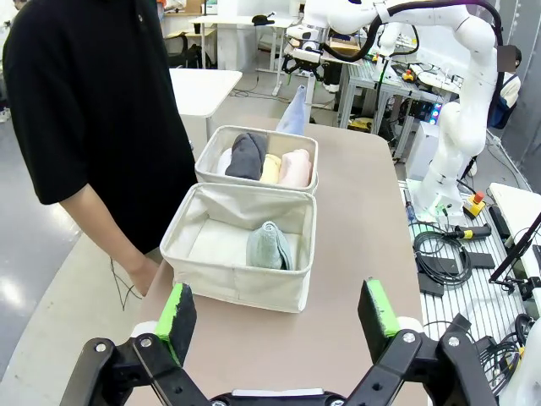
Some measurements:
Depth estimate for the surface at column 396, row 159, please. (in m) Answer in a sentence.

The estimated depth of the surface at column 396, row 159 from the camera is 2.50 meters.

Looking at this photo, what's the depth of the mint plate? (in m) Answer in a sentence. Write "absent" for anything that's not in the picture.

absent

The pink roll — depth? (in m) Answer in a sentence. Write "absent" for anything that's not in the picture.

The camera depth at the pink roll is 0.77 meters.

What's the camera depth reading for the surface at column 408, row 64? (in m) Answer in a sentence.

The surface at column 408, row 64 sits 2.30 meters from the camera.

